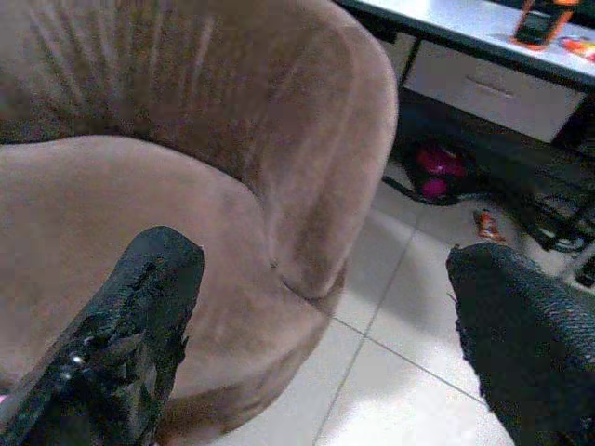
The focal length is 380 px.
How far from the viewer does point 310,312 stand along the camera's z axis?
2.001 ft

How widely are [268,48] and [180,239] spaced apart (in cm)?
66.3

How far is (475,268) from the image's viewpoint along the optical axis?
0.091 meters

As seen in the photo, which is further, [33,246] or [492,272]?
[33,246]

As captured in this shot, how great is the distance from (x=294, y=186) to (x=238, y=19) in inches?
14.58

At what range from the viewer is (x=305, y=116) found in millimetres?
597

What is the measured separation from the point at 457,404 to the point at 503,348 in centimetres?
99.6

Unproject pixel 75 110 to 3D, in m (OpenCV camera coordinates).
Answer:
(-0.459, -0.229, 0.780)

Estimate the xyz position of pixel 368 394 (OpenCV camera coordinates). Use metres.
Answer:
(0.171, 0.415, 0.896)

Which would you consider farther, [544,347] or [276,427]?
[276,427]

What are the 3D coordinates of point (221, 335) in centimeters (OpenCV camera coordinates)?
(-10.5, 16.2, 52.7)

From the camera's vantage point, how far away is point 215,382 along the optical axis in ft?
1.644

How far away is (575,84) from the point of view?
0.655 metres

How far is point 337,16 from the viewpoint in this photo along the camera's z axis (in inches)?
26.13

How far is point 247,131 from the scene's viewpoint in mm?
724

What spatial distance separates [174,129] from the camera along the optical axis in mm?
795

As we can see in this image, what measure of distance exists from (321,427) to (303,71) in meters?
0.729

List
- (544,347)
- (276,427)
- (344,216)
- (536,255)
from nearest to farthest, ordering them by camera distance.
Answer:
1. (544,347)
2. (344,216)
3. (276,427)
4. (536,255)

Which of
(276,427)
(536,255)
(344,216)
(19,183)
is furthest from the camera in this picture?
(536,255)

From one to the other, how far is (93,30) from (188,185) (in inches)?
13.95

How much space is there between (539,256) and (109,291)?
1.609 meters

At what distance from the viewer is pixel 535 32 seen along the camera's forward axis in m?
0.685

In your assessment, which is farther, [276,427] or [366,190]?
[276,427]
